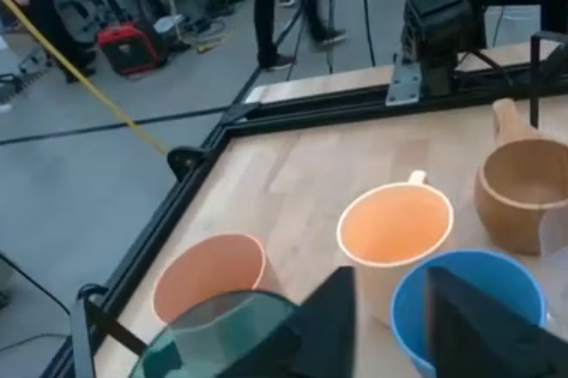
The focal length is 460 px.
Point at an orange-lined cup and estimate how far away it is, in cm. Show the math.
Position in the image: (221, 267)
Opposite edges: (155, 290), (267, 259)
Apparent size = sqrt((267 - 155)**2 + (290 - 259)**2) = 116 px
Real size ~ 7.3 cm
Depth = focal length * real size / apparent size = 460 * 7.3 / 116 = 28.9 cm
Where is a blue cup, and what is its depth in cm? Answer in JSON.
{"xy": [484, 268], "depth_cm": 26.9}
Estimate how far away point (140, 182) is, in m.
2.520
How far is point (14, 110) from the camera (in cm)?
417.3
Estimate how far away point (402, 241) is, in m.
0.384
